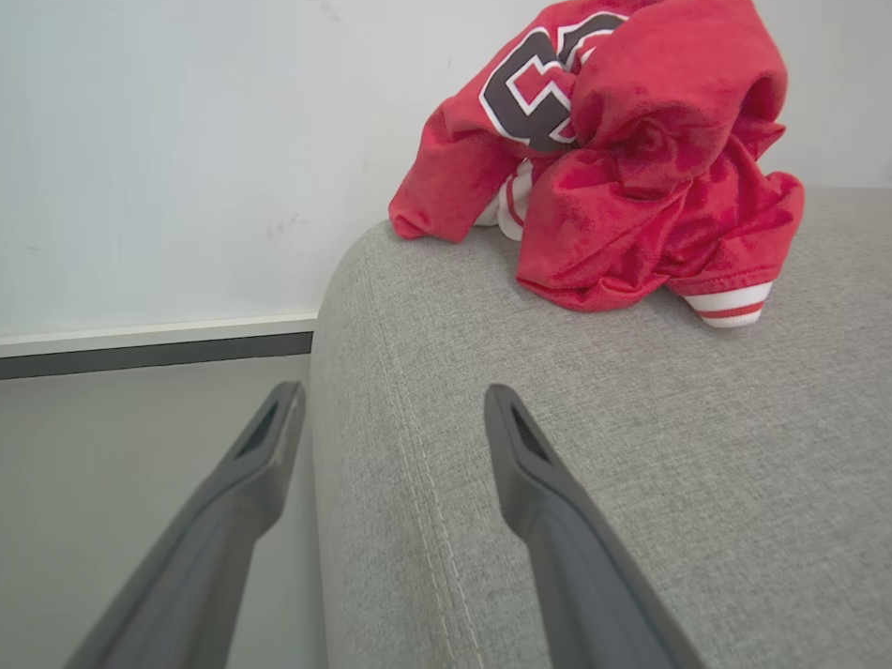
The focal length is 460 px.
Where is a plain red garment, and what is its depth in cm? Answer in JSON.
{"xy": [628, 95], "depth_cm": 15.9}
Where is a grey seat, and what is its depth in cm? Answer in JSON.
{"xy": [778, 447], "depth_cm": 15.2}
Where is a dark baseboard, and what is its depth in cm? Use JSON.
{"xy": [286, 343], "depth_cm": 66.6}
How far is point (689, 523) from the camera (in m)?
0.139
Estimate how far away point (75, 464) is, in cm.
53.8
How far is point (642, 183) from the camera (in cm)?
17.3
